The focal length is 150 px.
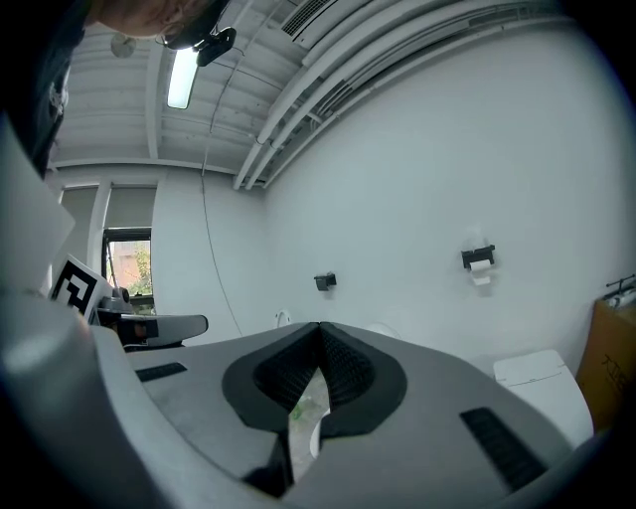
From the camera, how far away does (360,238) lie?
43.77 inches

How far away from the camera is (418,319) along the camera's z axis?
2.674 feet

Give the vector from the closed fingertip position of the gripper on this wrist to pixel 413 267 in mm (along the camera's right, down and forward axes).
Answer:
(597, 52, 737)

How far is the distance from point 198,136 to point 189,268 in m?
1.56

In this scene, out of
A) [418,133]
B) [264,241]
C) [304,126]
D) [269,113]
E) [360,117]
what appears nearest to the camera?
[418,133]

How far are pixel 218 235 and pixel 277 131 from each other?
1.42 meters

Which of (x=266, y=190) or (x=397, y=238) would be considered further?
(x=266, y=190)

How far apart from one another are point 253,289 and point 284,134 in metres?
1.87

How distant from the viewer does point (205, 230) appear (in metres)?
1.61

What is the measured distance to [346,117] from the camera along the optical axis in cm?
108.9

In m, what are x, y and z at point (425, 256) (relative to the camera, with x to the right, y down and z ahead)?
(0.638, 0.036, 0.790)

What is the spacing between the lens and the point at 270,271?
211.5 cm

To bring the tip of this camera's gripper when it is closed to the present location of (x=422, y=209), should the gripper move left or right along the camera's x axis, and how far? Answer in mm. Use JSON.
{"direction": "right", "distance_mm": 629}

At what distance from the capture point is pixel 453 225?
665mm

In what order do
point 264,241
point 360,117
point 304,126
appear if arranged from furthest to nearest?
point 264,241 > point 304,126 > point 360,117

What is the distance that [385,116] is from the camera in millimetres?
851

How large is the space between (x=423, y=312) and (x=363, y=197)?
89.7cm

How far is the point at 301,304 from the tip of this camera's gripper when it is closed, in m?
1.69

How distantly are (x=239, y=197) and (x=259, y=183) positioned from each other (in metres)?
0.37

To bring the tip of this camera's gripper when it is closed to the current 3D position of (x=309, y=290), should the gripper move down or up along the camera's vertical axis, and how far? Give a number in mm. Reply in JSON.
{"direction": "down", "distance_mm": 372}

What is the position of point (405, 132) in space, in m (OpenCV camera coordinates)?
(0.586, -0.799, 0.775)

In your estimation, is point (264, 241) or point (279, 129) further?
point (264, 241)

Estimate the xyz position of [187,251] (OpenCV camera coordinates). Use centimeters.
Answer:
(-154.2, 0.0, 143.0)

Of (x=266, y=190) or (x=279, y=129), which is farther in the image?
(x=266, y=190)

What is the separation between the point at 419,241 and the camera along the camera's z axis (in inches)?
31.93

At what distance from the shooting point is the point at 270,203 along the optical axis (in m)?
2.10

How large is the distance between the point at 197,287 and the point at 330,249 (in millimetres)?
1578
